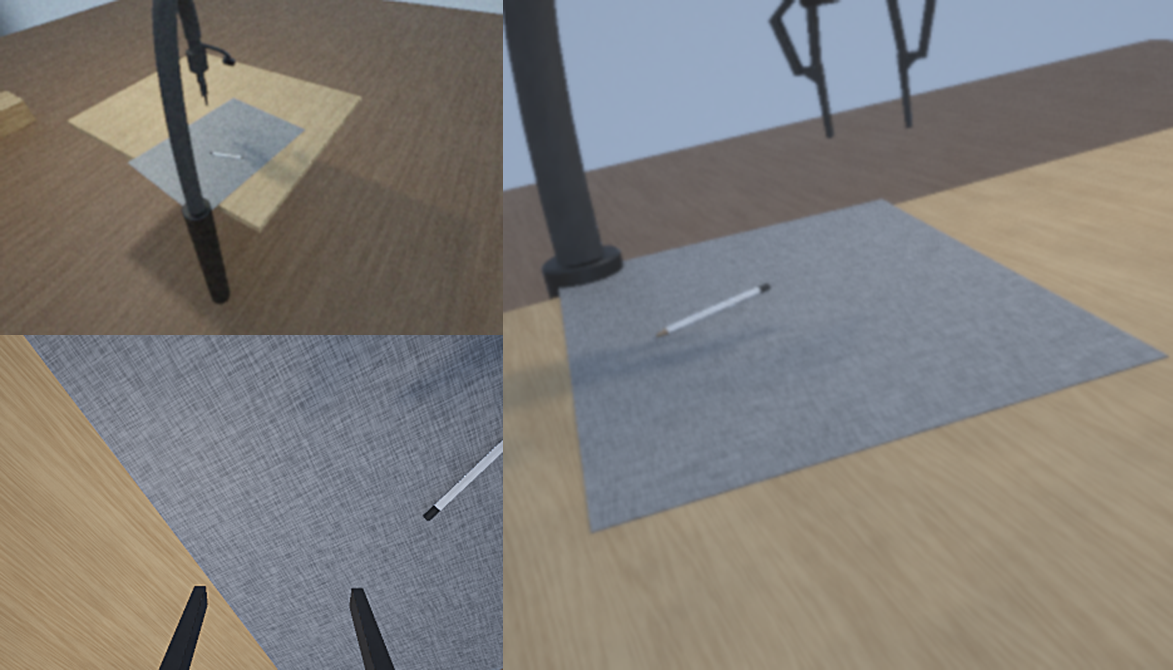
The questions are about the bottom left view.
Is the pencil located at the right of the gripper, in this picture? Yes.
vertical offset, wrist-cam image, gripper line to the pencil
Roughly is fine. Around 2 cm up, I think.
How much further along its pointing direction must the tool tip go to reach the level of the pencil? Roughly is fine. 14 cm more.
